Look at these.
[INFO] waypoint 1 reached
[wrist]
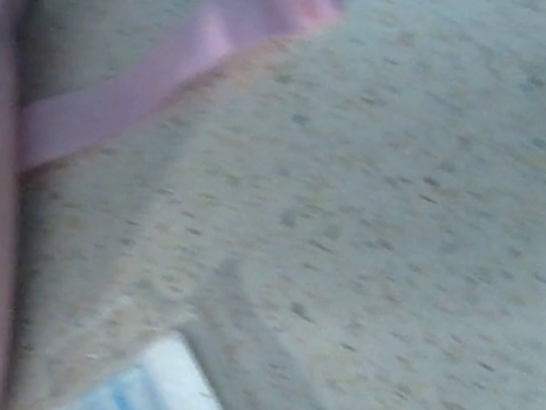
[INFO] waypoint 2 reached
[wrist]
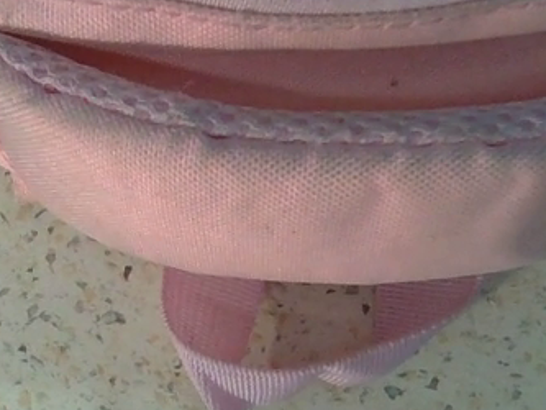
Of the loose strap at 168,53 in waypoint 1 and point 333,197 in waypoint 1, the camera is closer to point 333,197 in waypoint 1.
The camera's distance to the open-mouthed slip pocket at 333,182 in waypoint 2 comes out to 3.9 inches.
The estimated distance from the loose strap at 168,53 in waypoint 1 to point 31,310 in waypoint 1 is 4.5 inches.
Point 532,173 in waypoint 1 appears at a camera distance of 8.1 inches.
